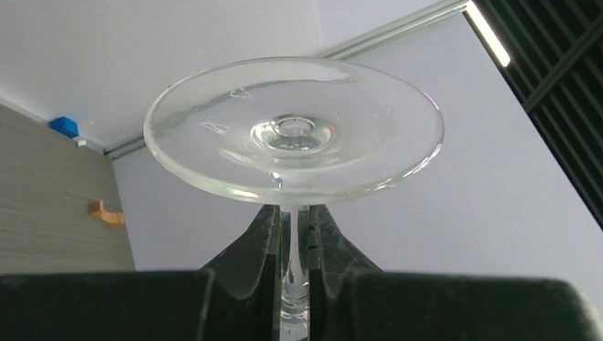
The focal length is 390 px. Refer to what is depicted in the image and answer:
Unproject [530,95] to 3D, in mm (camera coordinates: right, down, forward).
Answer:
(1558, -514, 2653)

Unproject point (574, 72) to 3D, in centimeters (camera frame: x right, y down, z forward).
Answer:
(152.4, -54.9, 217.3)

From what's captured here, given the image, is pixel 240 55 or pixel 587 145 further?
pixel 587 145

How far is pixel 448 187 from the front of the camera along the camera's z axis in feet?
2.708

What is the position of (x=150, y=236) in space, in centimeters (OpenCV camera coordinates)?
(-34.9, 15.3, 90.7)

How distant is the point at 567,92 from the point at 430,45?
1869mm

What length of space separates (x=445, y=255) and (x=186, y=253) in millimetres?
553

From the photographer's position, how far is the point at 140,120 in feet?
2.976

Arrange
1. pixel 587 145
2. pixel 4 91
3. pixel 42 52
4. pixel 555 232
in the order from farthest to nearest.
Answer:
pixel 587 145, pixel 555 232, pixel 4 91, pixel 42 52

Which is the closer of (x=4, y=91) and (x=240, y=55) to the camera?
(x=4, y=91)

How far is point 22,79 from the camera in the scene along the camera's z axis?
66.6 centimetres

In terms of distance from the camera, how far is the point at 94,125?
2.820 feet

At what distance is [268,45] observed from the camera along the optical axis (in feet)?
2.732

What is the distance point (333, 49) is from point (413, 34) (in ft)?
0.647

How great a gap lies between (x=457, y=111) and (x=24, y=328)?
3.031 ft

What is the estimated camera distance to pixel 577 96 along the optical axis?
2.231 m

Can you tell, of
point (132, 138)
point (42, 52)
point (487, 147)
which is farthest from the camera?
point (132, 138)

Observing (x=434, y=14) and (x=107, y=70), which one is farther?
(x=434, y=14)

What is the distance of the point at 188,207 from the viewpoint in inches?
35.94

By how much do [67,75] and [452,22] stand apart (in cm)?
83.5

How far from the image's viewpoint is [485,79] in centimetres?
87.6

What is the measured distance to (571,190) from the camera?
2.571 ft

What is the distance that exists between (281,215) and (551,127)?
115.93 inches
